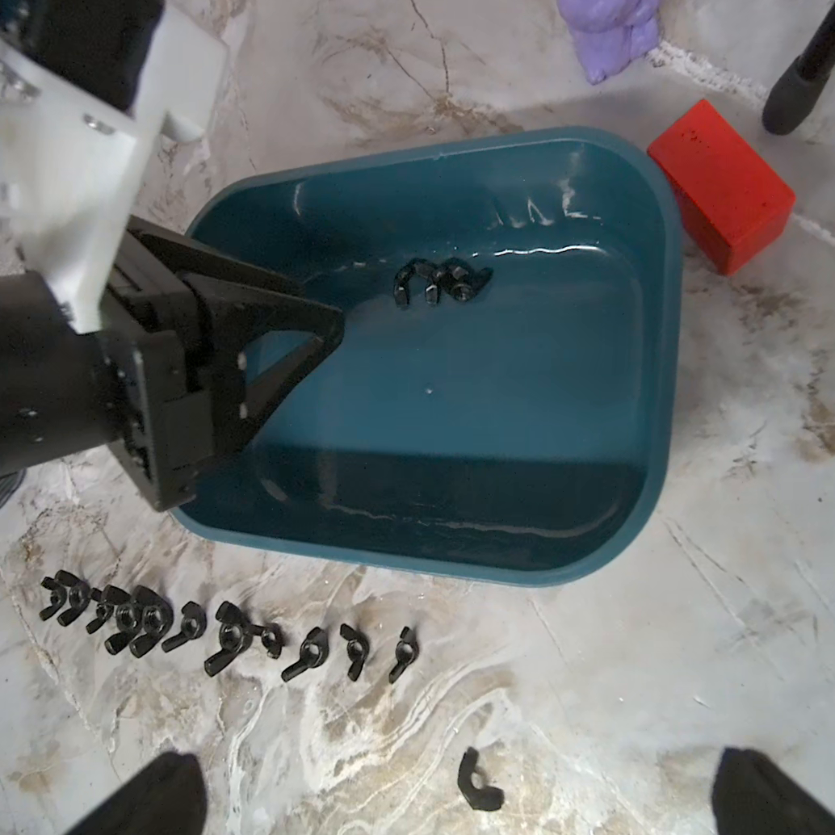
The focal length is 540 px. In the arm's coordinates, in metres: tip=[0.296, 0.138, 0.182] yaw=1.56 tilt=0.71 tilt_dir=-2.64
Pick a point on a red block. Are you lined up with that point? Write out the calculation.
Red block: at (734, 197)
Spot straight below the gripper: (604, 638)
Gap right in the picture ~ 0.060 m
Gap up in the picture ~ 0.170 m
Picture right, in the arm's axes = (cos(yaw), sin(yaw)) = (cos(1.56), sin(1.56)) = (0.011, 1.000)
Picture up, in the arm's axes = (-sin(yaw), cos(yaw)) = (-1.000, 0.011)
Move = gap right * picture right + gap up * picture up = 0.060 * (0.011, 1.000) + 0.170 * (-1.000, 0.011) = (-0.169, 0.062) m
New position = tip + move = (0.296, 0.138) + (-0.169, 0.062) = (0.127, 0.200) m
Length of the move = sqrt((-0.169)**2 + 0.062**2) = 0.180 m
Lined up (within 0.02 m)? 0.180 >= 0.02, so no
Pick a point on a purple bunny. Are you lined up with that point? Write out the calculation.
Purple bunny: at (599, 35)
Spot straight below the gripper: (604, 638)
Gap right in the picture ~ 0.009 m
Gap up in the picture ~ 0.254 m
Picture right, in the arm's axes = (cos(yaw), sin(yaw)) = (cos(1.56), sin(1.56)) = (0.011, 1.000)
Picture up, in the arm's axes = (-sin(yaw), cos(yaw)) = (-1.000, 0.011)
Move = gap right * picture right + gap up * picture up = 0.009 * (0.011, 1.000) + 0.254 * (-1.000, 0.011) = (-0.254, 0.012) m
New position = tip + move = (0.296, 0.138) + (-0.254, 0.012) = (0.042, 0.150) m
Length of the move = sqrt((-0.254)**2 + 0.012**2) = 0.254 m
Lined up (within 0.02 m)? 0.254 >= 0.02, so no
